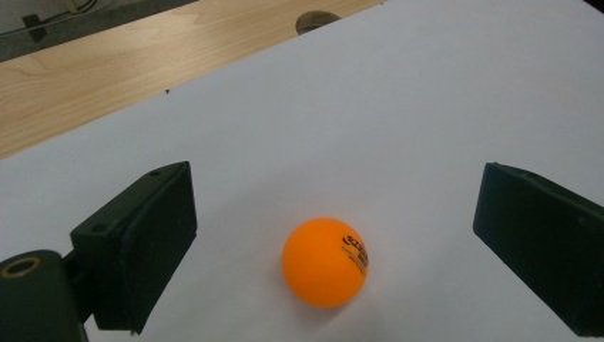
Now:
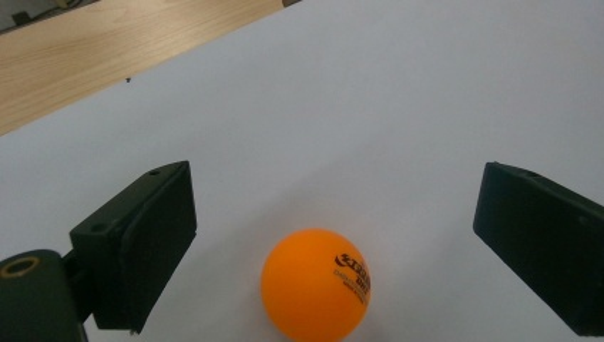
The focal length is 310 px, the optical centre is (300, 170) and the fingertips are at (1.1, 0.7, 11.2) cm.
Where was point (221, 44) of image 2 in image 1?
[245, 64]
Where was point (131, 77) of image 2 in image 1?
[170, 89]
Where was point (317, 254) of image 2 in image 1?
[327, 237]
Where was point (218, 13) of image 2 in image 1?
[241, 35]
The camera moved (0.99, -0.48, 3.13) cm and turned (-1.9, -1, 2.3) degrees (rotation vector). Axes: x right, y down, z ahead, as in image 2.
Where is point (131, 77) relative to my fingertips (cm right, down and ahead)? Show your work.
Same point in image 1: (170, 89)
Lens distortion: small
Corrected for the turn = (170, 89) rotated by (1.9, 1, -2.3) degrees = (172, 84)
Disparity in x = 172 - 131 = 41 px
Pixels from centre = 172 - 300 = -128 px
Depth = (focal length · move right - pixels from centre · move ahead) / disparity = (310 · 0.99 - (-128) · 3.13) / 41 = (306.9 - (-400.64)) / 41 = 707.54 / 41 = 17.3 cm
Right of the camera = (x - centre x) · depth / focal length = (131 - 300) · 17.3 / 310 = -9.4 cm
Down from the camera = (y - centre y) · depth / focal length = (77 - 170) · 17.3 / 310 = -5.2 cm
Offset = (right, down, depth) - fingertips = (-9.4, -5.2, 17.3) - (1.1, 0.7, 11.2) = (-10.5, -5.9, 6.1) cm
Would the fingertips close on that exact spot? no
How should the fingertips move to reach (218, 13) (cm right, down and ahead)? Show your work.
Same point in image 1: (241, 35)
Lens distortion: small
Corrected for the turn = (241, 35) rotated by (1.9, 1, -2.3) degrees = (240, 25)
Disparity in x = 240 - 218 = 22 px
Pixels from centre = 240 - 300 = -60 px
Depth = (focal length · move right - pixels from centre · move ahead) / disparity = (310 · 0.99 - (-60) · 3.13) / 22 = (306.9 - (-187.8)) / 22 = 494.7 / 22 = 22.5 cm
Right of the camera = (x - centre x) · depth / focal length = (218 - 300) · 22.5 / 310 = -6.0 cm
Down from the camera = (y - centre y) · depth / focal length = (13 - 170) · 22.5 / 310 = -11.4 cm
Offset = (right, down, depth) - fingertips = (-6.0, -11.4, 22.5) - (1.1, 0.7, 11.2) = (-7.1, -12.1, 11.3) cm
Would the fingertips close on that exact spot? no
